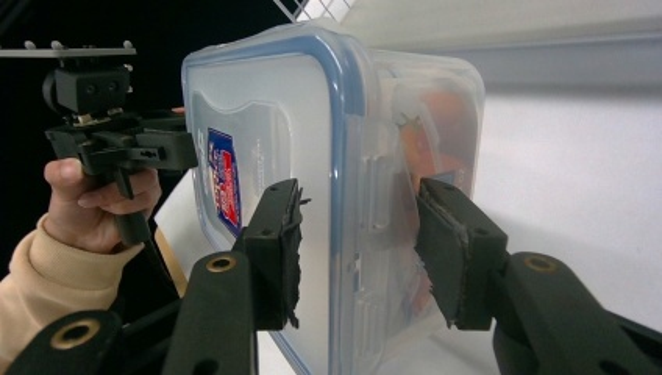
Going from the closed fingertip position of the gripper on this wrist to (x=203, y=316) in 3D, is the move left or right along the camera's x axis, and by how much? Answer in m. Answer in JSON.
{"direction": "left", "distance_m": 0.028}

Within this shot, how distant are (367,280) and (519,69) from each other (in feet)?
0.621

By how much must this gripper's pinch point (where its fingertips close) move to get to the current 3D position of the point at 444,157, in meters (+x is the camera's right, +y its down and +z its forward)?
(0.031, -0.017, 0.006)

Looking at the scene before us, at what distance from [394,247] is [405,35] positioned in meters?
0.258

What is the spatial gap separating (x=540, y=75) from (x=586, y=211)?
92 mm

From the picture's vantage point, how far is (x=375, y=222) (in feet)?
0.307

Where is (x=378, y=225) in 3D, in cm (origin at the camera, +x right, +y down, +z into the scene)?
(1.3, 1.1, 9.5)

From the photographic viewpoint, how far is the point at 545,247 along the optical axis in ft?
0.517

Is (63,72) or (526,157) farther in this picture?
(63,72)

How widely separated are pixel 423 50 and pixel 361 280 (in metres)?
0.241

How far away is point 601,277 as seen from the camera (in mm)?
140

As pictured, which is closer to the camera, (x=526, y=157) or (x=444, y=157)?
(x=444, y=157)

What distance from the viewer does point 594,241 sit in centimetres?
14.7

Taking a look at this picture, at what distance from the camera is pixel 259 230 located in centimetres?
7.5

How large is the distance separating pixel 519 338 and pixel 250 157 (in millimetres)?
150

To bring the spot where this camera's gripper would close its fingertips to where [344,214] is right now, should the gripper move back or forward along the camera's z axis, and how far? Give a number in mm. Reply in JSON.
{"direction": "back", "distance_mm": 24}

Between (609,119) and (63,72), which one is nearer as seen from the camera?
(609,119)

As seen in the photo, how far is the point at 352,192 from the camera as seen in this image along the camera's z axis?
88 millimetres

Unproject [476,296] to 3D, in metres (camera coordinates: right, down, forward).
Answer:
(0.033, 0.024, 0.075)

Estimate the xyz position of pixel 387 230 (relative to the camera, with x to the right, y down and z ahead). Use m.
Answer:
(0.016, 0.012, 0.097)

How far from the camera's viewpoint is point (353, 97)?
0.082 meters

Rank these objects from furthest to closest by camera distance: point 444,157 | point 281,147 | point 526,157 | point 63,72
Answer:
point 63,72
point 526,157
point 281,147
point 444,157

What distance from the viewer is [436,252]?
0.293 feet

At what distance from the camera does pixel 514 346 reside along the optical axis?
65 mm

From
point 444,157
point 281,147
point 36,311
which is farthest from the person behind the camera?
point 36,311

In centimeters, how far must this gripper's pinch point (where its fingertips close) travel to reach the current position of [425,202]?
2.4

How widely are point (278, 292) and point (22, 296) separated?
35.5 cm
